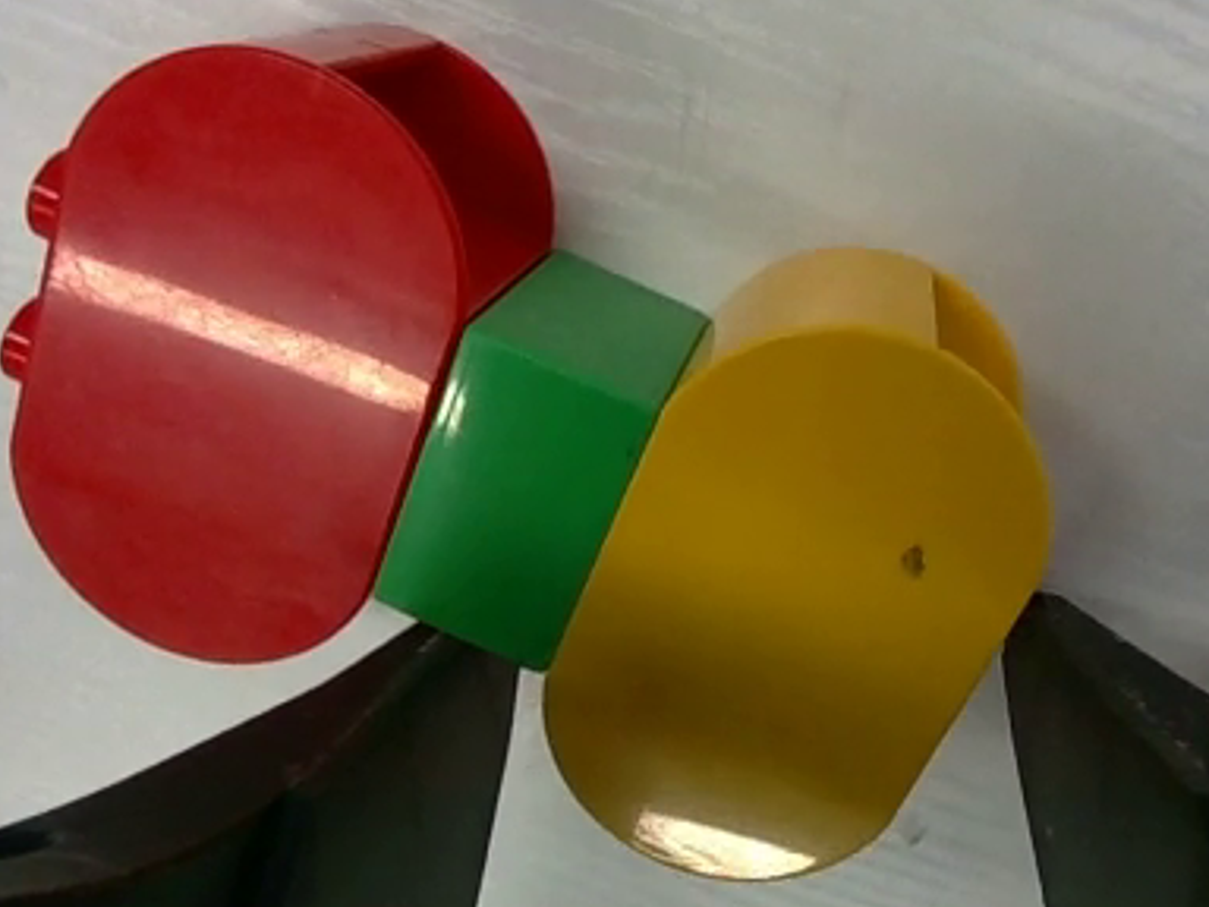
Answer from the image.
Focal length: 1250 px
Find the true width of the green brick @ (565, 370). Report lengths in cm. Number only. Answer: 1.8
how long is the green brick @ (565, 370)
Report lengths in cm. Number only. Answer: 4.2
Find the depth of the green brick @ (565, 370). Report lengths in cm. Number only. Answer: 11.2
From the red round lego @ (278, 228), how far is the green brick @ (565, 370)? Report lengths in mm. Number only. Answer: 28
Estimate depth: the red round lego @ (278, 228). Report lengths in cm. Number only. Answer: 10.9
